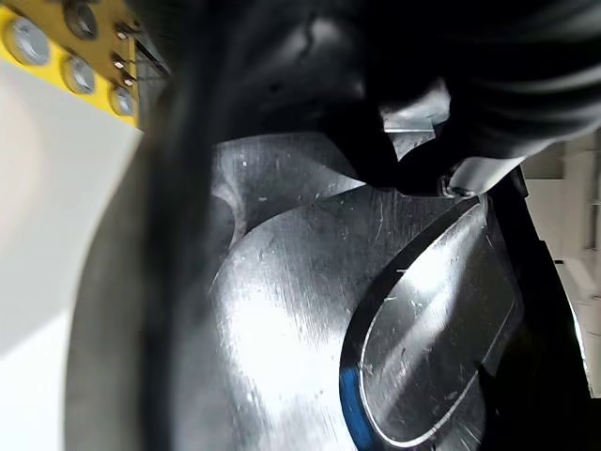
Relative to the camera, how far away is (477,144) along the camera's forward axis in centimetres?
6.2

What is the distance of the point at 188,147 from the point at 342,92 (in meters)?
0.040

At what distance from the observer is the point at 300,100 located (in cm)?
7.1

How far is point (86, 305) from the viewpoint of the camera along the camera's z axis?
6.6 centimetres

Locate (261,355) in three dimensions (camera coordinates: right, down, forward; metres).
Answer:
(-0.017, 0.043, 0.099)

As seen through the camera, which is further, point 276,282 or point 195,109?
point 276,282

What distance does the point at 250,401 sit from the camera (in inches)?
3.72

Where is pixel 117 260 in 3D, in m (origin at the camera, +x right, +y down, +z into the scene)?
(-0.051, 0.008, 0.075)

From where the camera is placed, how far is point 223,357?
9.2cm

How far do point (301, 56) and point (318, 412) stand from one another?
113 mm

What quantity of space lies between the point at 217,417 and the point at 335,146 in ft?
0.305

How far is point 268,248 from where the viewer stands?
10.5 cm

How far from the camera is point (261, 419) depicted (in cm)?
9.5

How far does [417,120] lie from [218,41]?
0.055m

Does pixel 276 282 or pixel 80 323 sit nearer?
pixel 80 323

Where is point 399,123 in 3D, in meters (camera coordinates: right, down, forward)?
(0.025, -0.031, 0.081)

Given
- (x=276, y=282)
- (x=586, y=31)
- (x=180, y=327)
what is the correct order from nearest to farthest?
(x=586, y=31) → (x=180, y=327) → (x=276, y=282)

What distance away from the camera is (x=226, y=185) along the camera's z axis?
0.272 ft

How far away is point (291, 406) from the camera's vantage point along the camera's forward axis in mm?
101

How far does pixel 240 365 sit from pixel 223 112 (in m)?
0.079

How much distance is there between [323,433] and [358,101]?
0.112 metres

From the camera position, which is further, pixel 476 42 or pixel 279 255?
pixel 279 255

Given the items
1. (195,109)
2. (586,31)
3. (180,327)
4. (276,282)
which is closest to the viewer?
(586,31)
